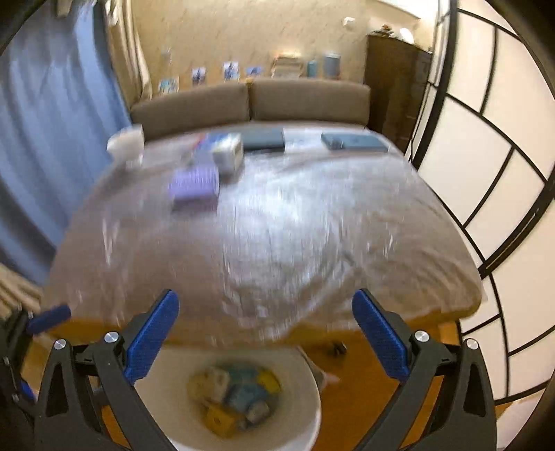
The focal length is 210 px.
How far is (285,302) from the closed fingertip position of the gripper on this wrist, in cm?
8.2

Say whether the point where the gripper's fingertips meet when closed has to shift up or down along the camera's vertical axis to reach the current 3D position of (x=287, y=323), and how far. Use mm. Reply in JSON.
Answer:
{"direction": "down", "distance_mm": 48}

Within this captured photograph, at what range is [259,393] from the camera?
0.364 m

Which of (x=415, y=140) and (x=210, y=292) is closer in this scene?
(x=210, y=292)

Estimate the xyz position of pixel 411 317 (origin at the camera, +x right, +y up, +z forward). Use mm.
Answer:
(155, -90, 178)

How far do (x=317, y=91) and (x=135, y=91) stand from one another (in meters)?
1.413

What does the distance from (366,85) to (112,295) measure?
6.842 ft

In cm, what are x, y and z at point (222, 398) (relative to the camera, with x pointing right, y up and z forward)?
(-9.4, -35.1, 35.0)

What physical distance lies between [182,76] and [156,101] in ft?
1.074

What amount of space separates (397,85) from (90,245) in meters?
1.918

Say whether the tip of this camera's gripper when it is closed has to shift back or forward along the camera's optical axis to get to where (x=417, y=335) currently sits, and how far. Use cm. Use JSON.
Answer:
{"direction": "back", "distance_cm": 6.8}

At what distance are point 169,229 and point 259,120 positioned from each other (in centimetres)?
145.9

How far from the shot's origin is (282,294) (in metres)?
0.209

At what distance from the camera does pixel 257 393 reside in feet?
1.193

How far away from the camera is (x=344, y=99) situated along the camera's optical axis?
1303 mm

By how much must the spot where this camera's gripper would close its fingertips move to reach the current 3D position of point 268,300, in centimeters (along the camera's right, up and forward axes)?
(0.1, -2.9, 7.6)

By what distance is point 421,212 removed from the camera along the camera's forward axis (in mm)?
273

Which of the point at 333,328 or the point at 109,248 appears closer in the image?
the point at 333,328

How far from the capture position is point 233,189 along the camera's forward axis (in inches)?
12.25

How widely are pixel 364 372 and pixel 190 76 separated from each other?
224.8 cm

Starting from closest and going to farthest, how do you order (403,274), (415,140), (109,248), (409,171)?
(403,274), (109,248), (409,171), (415,140)

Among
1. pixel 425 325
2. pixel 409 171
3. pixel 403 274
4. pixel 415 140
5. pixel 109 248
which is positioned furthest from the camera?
pixel 415 140

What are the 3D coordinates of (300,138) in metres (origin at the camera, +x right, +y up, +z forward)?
(0.071, 0.200, 0.410)

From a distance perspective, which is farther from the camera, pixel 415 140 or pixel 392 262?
pixel 415 140

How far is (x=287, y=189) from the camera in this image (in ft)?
1.006

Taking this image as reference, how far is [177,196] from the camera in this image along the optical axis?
304 mm

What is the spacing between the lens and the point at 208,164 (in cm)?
30.2
